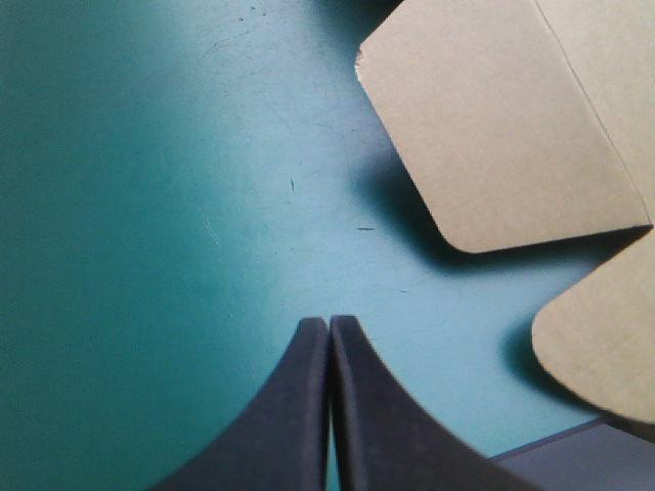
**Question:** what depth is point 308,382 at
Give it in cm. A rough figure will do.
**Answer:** 9cm

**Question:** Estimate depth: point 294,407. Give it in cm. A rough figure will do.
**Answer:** 8cm

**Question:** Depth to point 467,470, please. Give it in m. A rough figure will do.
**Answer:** 0.06m

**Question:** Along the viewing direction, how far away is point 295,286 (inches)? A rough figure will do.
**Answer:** 11in

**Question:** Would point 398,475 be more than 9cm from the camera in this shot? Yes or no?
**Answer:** no

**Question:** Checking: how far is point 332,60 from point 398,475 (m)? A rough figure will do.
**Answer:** 0.32m

